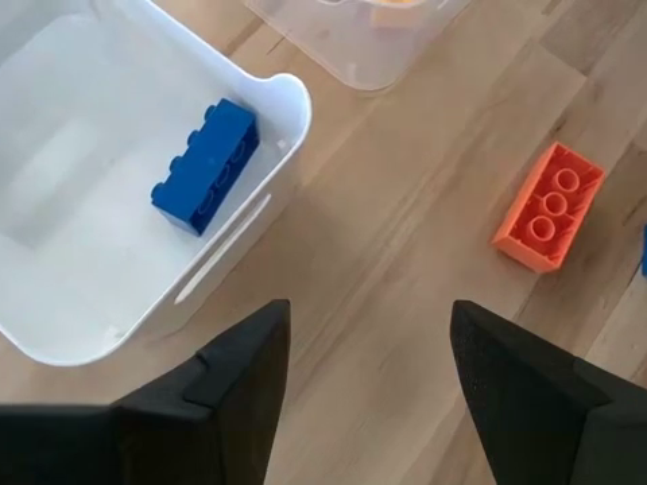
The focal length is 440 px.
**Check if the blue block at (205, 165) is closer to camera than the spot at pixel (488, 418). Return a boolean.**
False

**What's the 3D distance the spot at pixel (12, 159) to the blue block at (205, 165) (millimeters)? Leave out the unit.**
117

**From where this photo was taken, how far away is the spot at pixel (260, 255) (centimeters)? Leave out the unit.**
23.8

